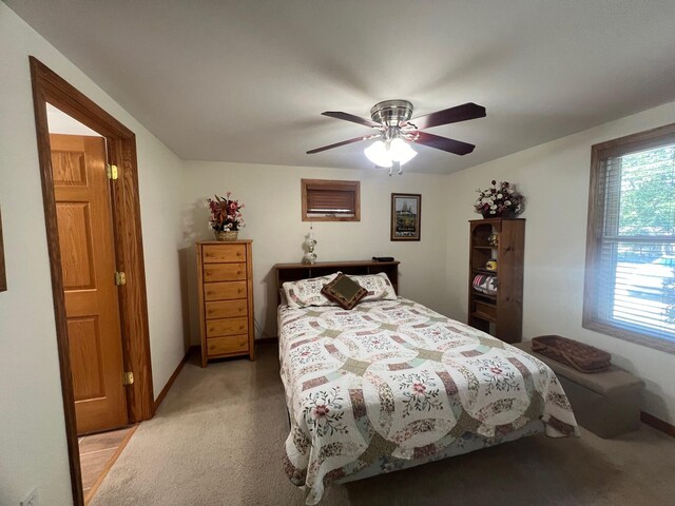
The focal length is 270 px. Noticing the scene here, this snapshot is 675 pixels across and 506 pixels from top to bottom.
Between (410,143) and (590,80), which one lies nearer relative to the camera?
(590,80)

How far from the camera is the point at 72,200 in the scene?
1.79 metres

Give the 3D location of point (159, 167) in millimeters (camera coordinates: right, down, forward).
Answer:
(-1660, -803, 2494)

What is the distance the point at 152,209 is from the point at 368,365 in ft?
7.16

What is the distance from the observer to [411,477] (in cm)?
157

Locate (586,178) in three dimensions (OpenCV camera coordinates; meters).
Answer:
(2.19, -0.65, 2.34)

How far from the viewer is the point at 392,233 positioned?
3873 millimetres

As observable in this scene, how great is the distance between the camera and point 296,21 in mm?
1113

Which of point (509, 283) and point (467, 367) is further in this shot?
point (509, 283)

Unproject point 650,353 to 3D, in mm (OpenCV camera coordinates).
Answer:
(2326, 749, 1985)

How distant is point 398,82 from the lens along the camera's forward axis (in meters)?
1.55

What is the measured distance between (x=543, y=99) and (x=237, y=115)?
212 centimetres

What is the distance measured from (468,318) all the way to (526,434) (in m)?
1.86

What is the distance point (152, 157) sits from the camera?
7.66 feet

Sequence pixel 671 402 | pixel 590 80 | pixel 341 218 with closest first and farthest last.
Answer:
pixel 590 80 → pixel 671 402 → pixel 341 218

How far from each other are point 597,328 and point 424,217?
2276 mm

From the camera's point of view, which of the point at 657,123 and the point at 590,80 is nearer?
the point at 590,80

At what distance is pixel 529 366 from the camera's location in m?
1.62

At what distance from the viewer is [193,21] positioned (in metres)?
1.10

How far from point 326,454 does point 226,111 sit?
2190 millimetres

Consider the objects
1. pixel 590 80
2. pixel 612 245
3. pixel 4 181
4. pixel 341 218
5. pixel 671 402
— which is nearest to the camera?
pixel 4 181

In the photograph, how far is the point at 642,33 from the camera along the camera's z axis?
1188 millimetres

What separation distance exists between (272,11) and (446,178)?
11.6 feet
